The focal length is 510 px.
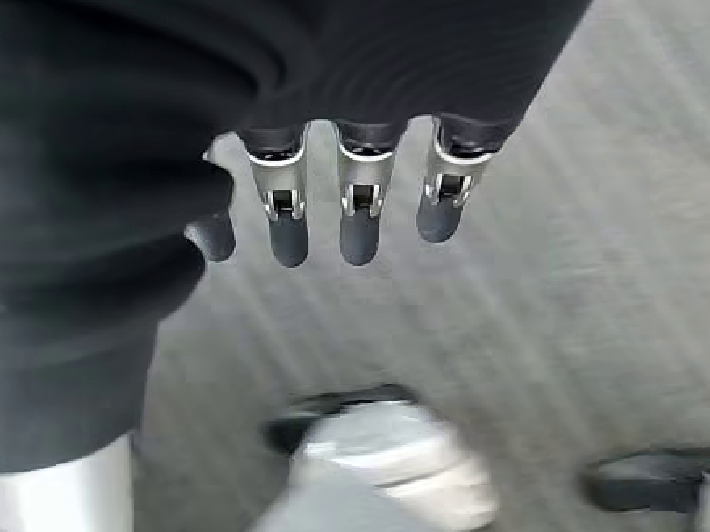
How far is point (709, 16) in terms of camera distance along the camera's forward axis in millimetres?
620

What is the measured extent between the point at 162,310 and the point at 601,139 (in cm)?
64.7

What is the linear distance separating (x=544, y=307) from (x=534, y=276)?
0.126 ft

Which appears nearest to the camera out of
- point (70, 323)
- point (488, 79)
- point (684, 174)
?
point (70, 323)

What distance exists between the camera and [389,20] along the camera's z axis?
72 mm

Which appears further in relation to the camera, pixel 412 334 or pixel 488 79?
pixel 412 334

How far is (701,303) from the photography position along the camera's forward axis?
0.61 m

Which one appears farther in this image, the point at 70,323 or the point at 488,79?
the point at 488,79

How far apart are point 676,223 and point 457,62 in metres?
0.64

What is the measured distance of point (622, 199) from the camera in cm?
62.0

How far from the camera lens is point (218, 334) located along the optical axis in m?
0.65

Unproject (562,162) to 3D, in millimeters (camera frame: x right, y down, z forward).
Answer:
(235, -116, 623)

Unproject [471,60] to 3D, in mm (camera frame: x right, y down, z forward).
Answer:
(18, -31, 85)

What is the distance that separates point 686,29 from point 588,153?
0.16m

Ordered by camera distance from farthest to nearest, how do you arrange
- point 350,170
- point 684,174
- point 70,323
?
point 684,174 > point 350,170 > point 70,323

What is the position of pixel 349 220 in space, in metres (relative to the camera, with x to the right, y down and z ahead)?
(-0.003, -0.017, 0.194)

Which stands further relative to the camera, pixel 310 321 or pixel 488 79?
pixel 310 321

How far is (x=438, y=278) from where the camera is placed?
0.63 meters

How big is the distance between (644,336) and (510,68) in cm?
62.2

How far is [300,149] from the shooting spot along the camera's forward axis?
0.17 m

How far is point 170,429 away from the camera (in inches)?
26.08

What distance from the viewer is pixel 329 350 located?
2.101ft

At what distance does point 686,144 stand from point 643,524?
451 mm
